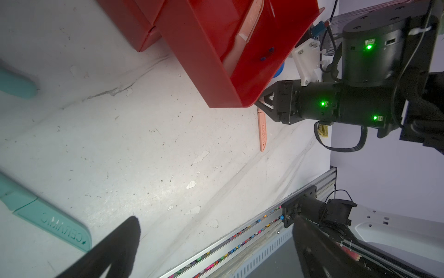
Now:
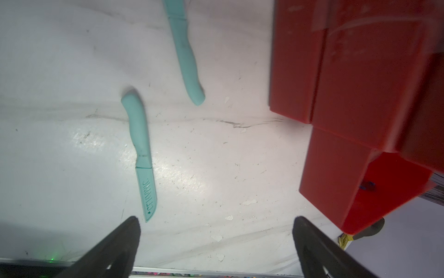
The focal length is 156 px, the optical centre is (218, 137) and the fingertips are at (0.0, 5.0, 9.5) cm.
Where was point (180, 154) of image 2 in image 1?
[68, 162]
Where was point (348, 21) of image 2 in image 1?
out of view
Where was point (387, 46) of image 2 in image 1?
out of view
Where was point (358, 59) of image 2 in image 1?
out of view
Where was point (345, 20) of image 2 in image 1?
out of view
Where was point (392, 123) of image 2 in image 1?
out of view
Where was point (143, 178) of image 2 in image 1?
[37, 215]
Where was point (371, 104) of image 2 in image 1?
out of view
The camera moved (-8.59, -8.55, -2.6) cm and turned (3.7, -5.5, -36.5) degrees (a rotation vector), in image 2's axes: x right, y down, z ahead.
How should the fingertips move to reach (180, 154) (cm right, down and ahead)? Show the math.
Same point in image 1: (68, 162)
Lens distortion: small
With the camera's turn undone = (68, 162) rotated by (-3.7, 5.5, 36.5) degrees = (105, 87)
Disparity in x = 105 - 180 = -75 px
Pixels from centre = 105 - 218 = -113 px
Depth = (focal length × move right - pixels from centre × move ahead) / disparity = (156 × (-8.59) - (-113) × (-2.6)) / (-75) = (-1340.04 - 293.8) / (-75) = -1633.84 / (-75) = 21.8 cm
Right of the camera = (x - centre x) × depth / focal length = (180 - 218) × 21.8 / 156 = -5.3 cm
Down from the camera = (y - centre y) × depth / focal length = (154 - 137) × 21.8 / 156 = 2.4 cm
From the fingertips = (right, down, depth) - fingertips = (-5.3, 2.4, 21.8) - (0.0, 5.0, 9.5) = (-5.3, -2.6, 12.3) cm
If I closed now, would that point be between the fingertips? no
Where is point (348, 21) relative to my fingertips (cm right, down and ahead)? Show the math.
Same point in image 1: out of view, so can't triangulate
Estimated depth ≈ 12.5 cm
Right of the camera ≈ 10.4 cm
Down from the camera ≈ -8.7 cm
From the fingertips = (right, down, depth) - fingertips = (10.4, -8.7, 12.5) - (0.0, 5.0, 9.5) = (10.4, -13.7, 3.0) cm
If I closed now, would that point be between the fingertips? no
